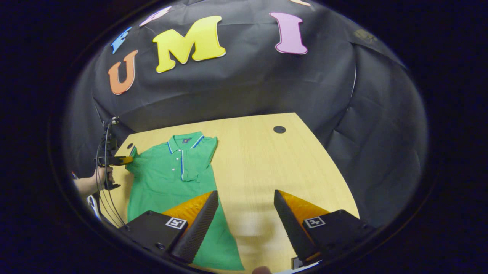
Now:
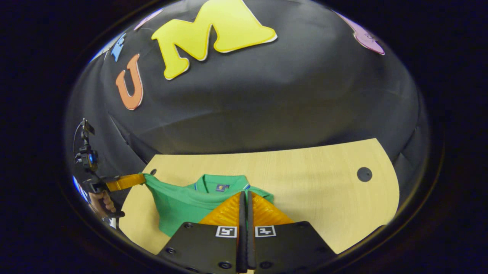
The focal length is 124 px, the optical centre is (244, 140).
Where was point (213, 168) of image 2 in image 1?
[179, 132]
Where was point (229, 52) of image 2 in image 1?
[199, 60]
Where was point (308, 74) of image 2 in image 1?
[239, 73]
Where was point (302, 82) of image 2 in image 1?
[235, 77]
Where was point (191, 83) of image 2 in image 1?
[175, 76]
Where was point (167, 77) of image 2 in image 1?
[158, 71]
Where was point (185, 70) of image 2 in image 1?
[171, 68]
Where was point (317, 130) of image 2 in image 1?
[246, 105]
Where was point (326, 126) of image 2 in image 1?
[252, 102]
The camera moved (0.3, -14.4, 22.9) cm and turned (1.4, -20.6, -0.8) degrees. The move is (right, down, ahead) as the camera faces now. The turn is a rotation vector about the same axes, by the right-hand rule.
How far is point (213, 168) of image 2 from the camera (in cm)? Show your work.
In image 1: (179, 132)
Lens distortion: too large to triangulate
Depth by eye: about 40.6 cm
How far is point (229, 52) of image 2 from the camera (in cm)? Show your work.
In image 1: (199, 60)
Lens distortion: too large to triangulate
Depth by eye: about 21.8 cm
